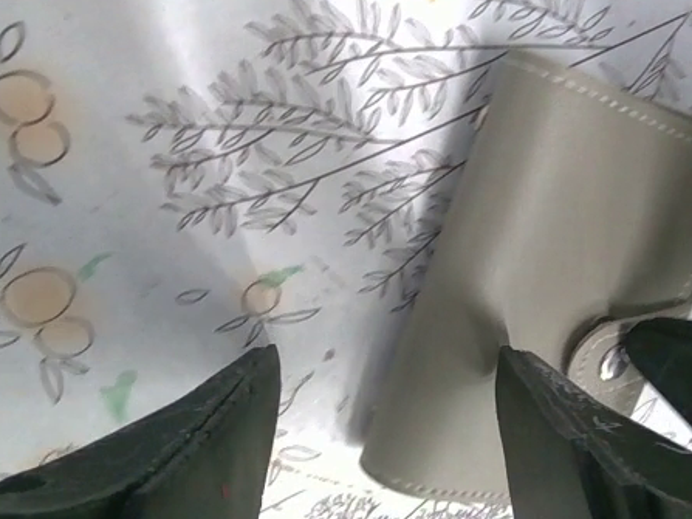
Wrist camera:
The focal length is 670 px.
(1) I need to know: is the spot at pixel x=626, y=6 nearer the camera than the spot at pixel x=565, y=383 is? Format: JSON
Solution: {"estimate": false}
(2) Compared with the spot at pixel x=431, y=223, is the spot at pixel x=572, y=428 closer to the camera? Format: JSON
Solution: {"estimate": true}
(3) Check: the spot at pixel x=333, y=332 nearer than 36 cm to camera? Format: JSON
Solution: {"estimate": true}
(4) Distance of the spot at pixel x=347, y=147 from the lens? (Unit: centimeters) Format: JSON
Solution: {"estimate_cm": 14.2}
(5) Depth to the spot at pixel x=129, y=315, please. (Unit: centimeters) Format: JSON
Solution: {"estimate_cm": 13.9}
